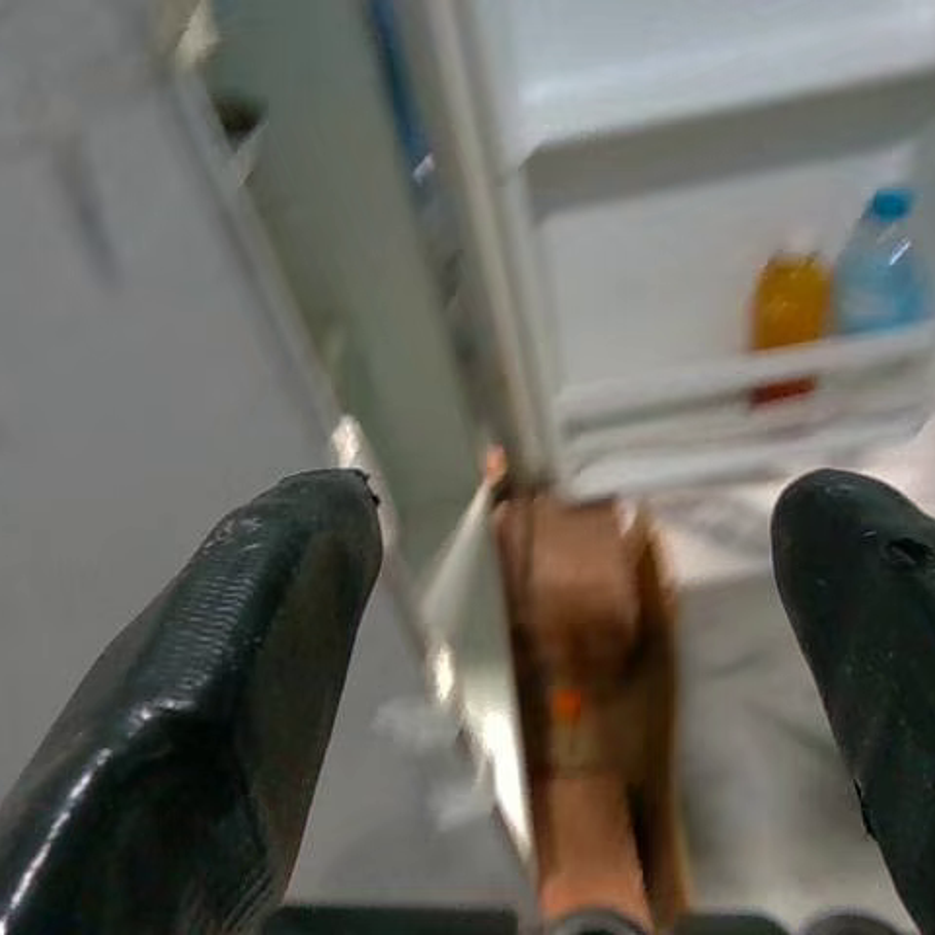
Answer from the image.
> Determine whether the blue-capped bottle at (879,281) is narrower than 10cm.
Yep.
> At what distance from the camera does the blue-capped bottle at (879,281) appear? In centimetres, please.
Approx. 59.8cm.
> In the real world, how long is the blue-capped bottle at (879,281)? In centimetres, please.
Approx. 9.5cm.
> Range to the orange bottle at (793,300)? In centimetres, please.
Approx. 61.2cm.
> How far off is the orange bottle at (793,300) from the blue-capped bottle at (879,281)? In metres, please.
Approx. 0.063m.
